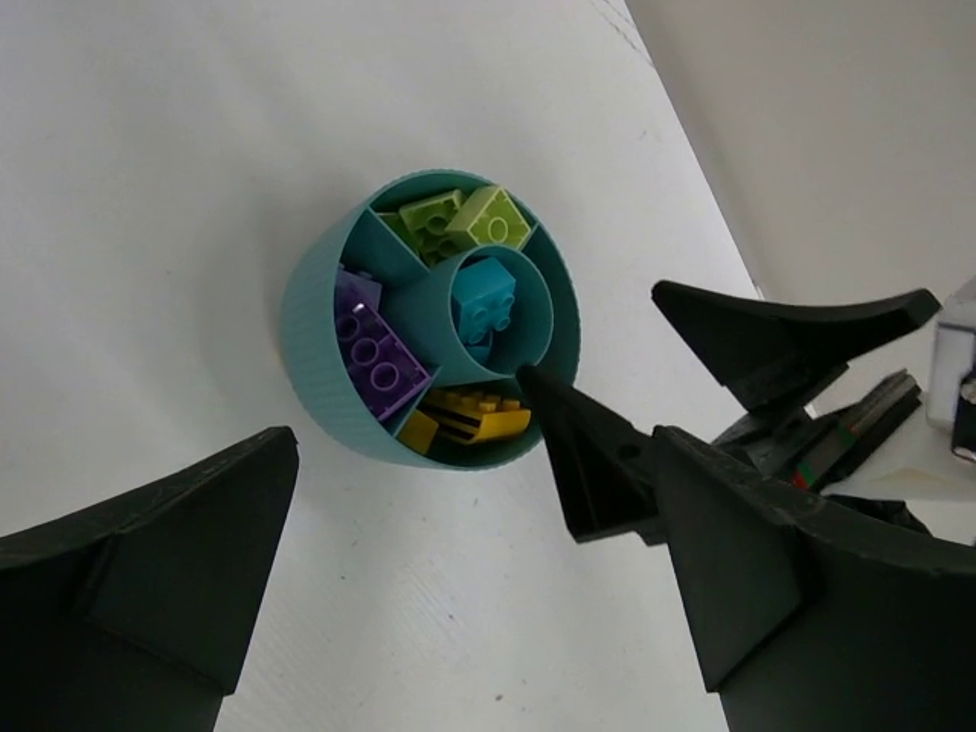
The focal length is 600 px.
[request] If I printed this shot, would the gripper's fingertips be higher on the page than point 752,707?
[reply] Yep.
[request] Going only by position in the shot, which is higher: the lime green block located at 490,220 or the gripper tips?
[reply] The lime green block located at 490,220 is higher in the shot.
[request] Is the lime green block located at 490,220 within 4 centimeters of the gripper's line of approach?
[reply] nope
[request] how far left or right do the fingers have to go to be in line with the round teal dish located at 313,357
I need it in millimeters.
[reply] Should be 76 millimeters to the left.
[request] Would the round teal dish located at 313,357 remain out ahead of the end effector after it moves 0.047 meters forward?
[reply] yep
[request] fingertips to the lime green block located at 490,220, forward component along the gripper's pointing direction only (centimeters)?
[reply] Close to 16.9 centimeters.
